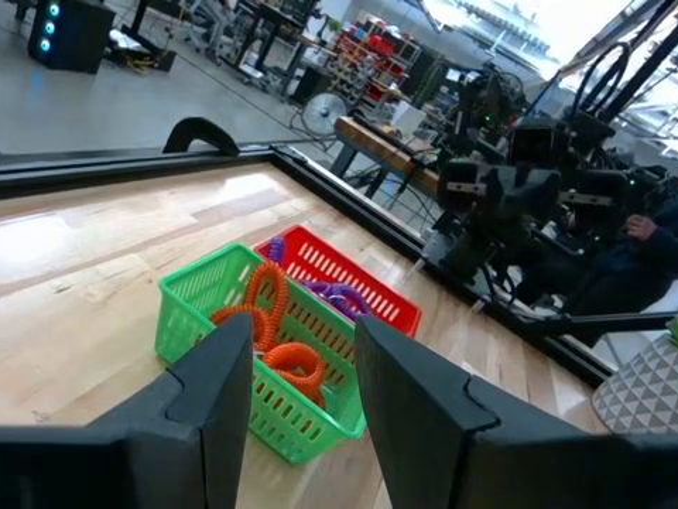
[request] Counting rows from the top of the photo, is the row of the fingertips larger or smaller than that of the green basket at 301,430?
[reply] smaller
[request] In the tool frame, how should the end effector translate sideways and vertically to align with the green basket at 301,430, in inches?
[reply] right 0.3 in, then down 5.2 in
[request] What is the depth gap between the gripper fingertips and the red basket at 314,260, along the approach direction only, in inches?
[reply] 13.3 in
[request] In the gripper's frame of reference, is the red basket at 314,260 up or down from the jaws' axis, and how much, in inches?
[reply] down 4.1 in
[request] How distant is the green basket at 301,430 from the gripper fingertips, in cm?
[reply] 18.1 cm
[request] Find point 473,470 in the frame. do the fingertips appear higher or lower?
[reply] higher
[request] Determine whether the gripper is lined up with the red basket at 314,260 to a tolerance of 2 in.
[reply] no
